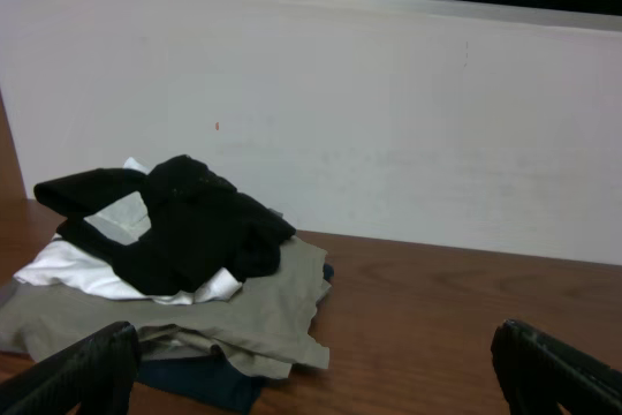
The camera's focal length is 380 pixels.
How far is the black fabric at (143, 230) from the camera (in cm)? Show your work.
Actual size ~ 20.5 cm
Edges: (71, 242), (268, 210)
Size in pixels = sqrt((268 - 71)**2 + (242 - 210)**2) = 200 px
Depth = focal length * actual size / size in pixels = 380 * 20.5 / 200 = 39.0 cm
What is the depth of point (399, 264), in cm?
58.5
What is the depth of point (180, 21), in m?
0.54
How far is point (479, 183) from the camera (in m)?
0.60
